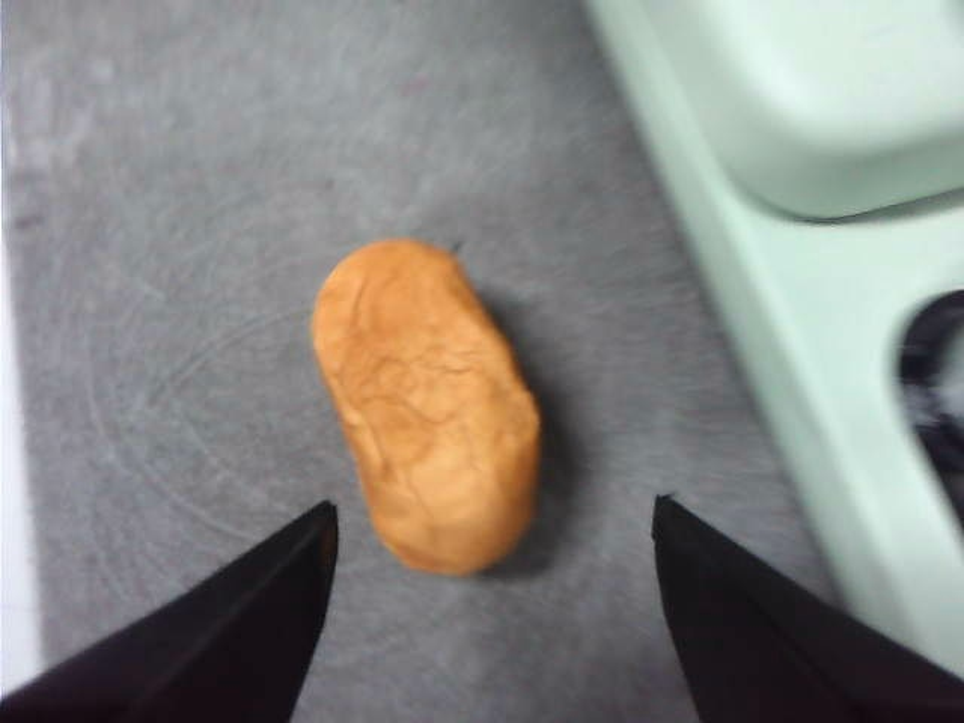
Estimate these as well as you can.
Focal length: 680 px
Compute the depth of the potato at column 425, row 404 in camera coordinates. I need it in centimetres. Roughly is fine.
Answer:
17 cm
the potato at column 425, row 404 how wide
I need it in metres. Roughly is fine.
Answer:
0.05 m
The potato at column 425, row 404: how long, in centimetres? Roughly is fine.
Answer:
9 cm
